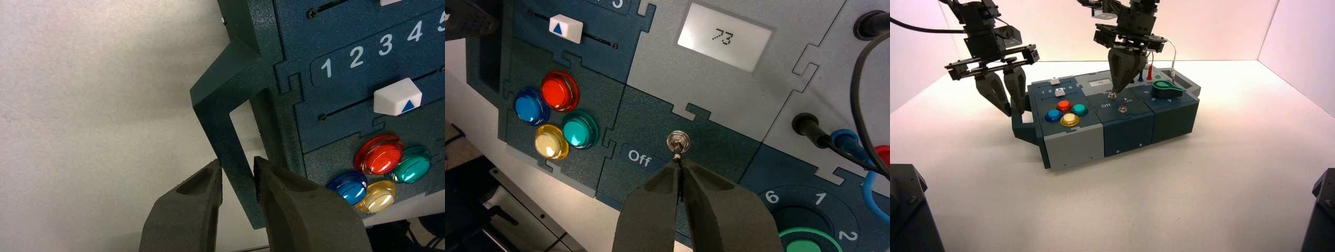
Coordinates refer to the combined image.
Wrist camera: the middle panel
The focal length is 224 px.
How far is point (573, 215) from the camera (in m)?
0.345
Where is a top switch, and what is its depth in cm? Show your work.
Location: (678, 143)
Endpoints: (673, 131), (683, 152)
Size in the image = √((683 - 673)² + (152 - 131)²) = 23 px
True size ≈ 1.7 cm
Distance = focal length × true size / size in the image = 224 × 1.7 / 23 = 16.6 cm
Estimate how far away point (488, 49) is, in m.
0.185
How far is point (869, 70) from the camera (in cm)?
11.6
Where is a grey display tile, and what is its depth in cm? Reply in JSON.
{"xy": [724, 36], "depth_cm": 13.1}
